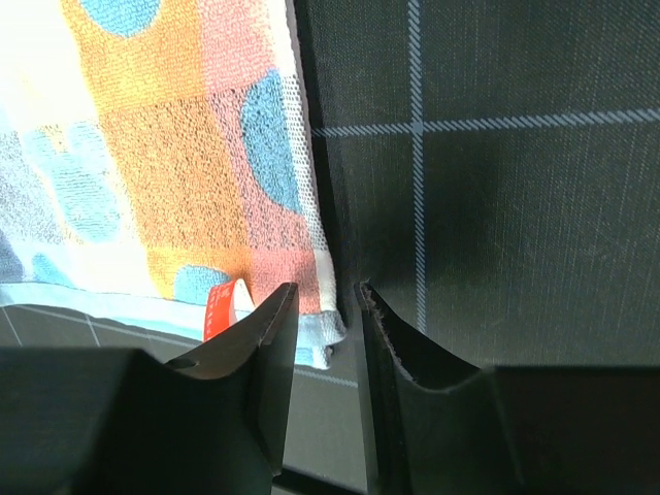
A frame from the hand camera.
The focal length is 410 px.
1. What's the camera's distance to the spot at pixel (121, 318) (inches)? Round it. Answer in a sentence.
The spot at pixel (121, 318) is at a depth of 9 inches.
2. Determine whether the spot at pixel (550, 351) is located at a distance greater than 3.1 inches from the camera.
yes
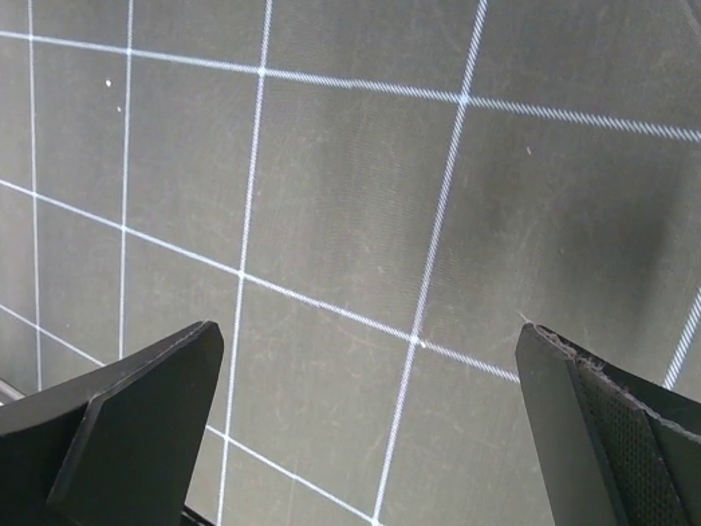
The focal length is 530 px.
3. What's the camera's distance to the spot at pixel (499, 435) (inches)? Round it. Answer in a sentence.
The spot at pixel (499, 435) is at a depth of 9 inches.
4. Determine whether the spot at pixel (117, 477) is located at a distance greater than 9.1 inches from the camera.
no
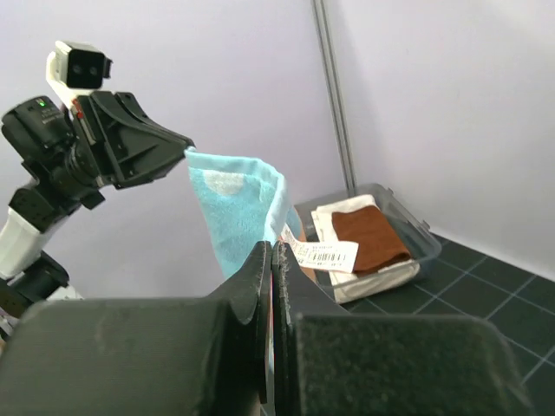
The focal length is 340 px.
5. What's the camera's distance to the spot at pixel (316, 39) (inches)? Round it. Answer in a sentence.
The spot at pixel (316, 39) is at a depth of 38 inches.
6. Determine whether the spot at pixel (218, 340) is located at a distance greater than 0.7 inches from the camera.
yes
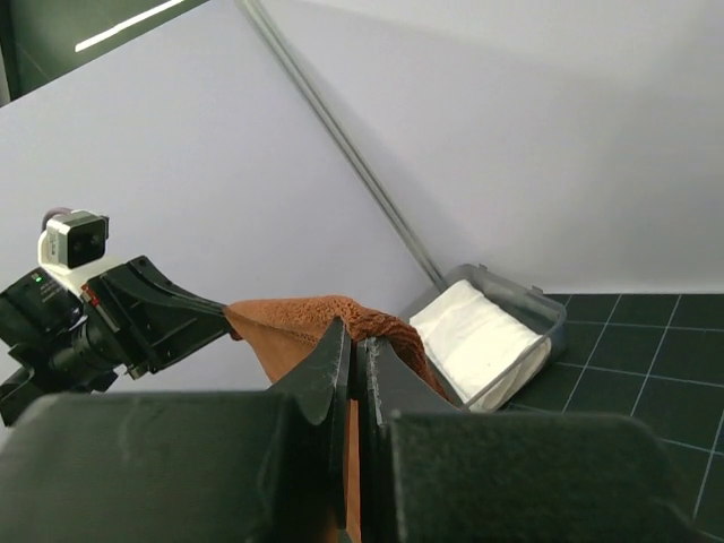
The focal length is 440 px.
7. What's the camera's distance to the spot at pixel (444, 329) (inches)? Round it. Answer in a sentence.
The spot at pixel (444, 329) is at a depth of 42 inches.
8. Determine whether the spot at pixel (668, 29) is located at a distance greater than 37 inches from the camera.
no
